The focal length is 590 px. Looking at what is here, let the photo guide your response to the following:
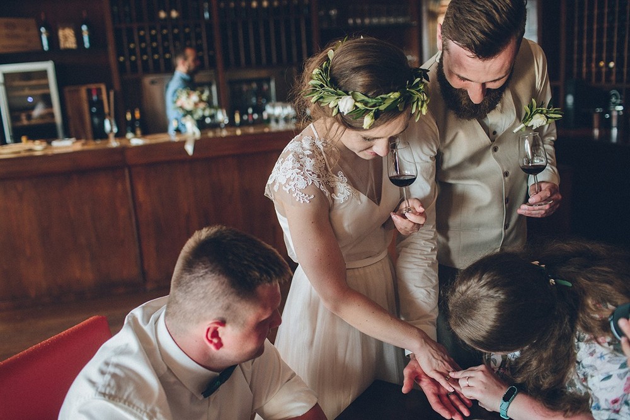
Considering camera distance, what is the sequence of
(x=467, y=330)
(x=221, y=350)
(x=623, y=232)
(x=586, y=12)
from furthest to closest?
(x=586, y=12)
(x=623, y=232)
(x=467, y=330)
(x=221, y=350)

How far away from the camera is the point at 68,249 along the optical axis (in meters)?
4.32

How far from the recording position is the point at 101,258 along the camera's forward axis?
4.40m

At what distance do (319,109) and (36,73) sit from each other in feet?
18.2

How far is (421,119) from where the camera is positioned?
6.02ft

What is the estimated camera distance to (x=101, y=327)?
1.62 meters

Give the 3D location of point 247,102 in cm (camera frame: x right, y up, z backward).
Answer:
(-77, 123, -671)

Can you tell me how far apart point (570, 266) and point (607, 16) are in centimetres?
454

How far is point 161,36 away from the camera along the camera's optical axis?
624 cm

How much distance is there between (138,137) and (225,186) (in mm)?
942

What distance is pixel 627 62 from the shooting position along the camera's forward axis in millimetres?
5184

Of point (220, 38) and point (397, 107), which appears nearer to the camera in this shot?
point (397, 107)

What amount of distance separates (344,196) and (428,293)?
437 mm

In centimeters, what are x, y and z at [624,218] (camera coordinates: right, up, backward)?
(220, -6, -418)

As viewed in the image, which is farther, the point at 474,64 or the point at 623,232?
the point at 623,232

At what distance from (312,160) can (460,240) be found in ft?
2.47

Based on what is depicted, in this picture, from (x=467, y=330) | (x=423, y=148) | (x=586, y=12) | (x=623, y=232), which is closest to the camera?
(x=467, y=330)

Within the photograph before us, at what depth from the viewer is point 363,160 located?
178 centimetres

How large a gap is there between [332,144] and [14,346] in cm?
305

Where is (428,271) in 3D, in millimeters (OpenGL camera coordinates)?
(356, -193, -1840)

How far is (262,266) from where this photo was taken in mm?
1271

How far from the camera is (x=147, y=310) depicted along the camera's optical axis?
4.59 feet

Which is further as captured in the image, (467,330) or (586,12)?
(586,12)
